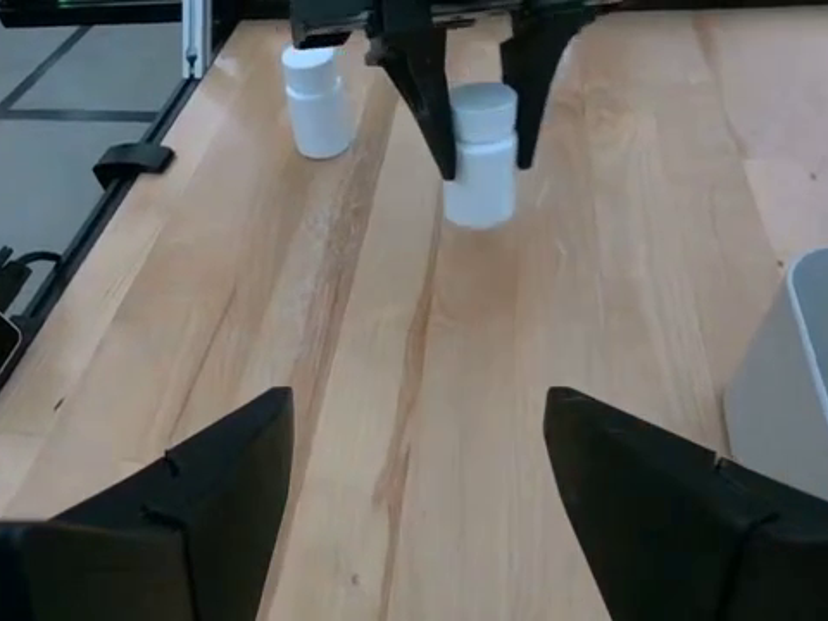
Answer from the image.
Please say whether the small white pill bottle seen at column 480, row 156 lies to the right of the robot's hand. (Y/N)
Y
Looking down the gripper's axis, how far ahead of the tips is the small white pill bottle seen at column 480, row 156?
That'd be 7.8 inches.
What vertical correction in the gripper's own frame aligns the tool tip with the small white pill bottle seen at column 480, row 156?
It's 1.2 inches up.
